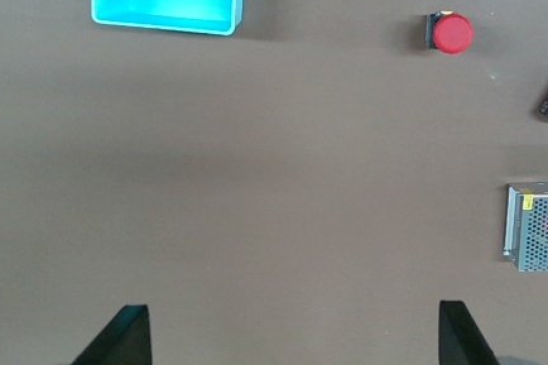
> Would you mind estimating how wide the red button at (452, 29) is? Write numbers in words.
Four centimetres
